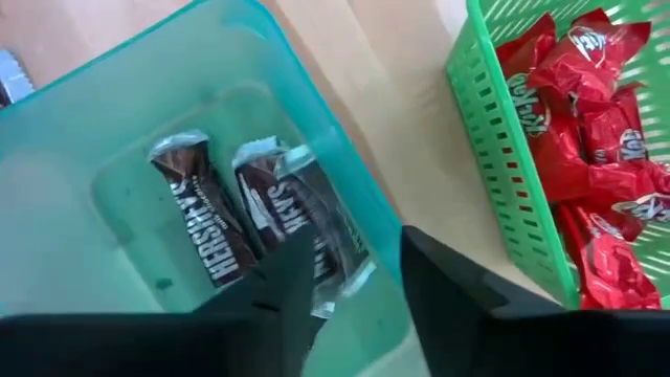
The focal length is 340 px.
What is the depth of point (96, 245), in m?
0.173
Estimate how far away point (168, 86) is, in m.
0.155
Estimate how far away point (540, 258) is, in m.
0.154
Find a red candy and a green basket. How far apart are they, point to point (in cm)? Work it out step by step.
Red candy: pixel (580, 68), depth ~ 14.5 cm
Green basket: pixel (500, 19), depth ~ 15.7 cm
Gap across the image ~ 3.9 cm
Depth gap = 15.7 - 14.5 = 1.2 cm
Total distance = sqrt(gap across the image**2 + depth gap**2) = sqrt(3.9**2 + 1.2**2) = 4.1 cm
